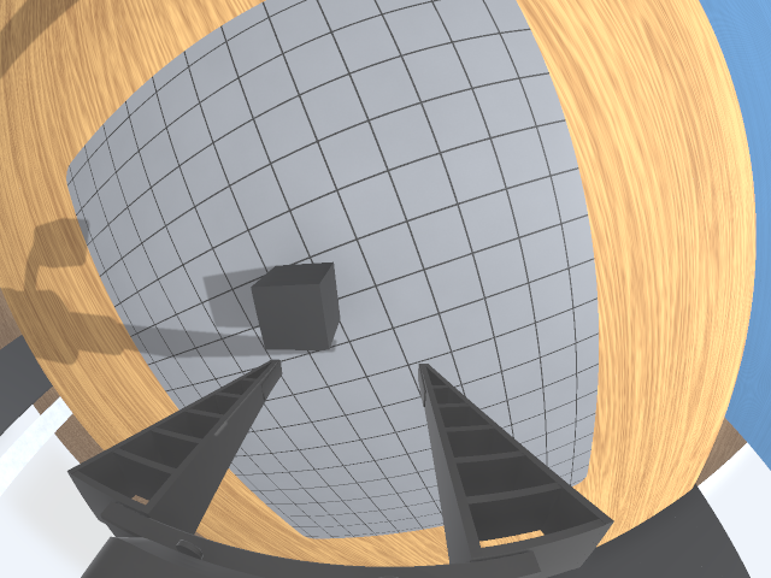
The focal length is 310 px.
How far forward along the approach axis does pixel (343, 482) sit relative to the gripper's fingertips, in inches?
~2.2 in.
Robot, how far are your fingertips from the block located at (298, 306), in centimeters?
~3.5 cm.
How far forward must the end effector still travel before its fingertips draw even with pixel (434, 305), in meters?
~0.028 m.
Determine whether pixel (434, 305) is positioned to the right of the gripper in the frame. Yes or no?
Yes.
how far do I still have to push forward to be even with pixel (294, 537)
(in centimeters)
~8.1 cm.
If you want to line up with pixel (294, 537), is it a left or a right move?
Left.
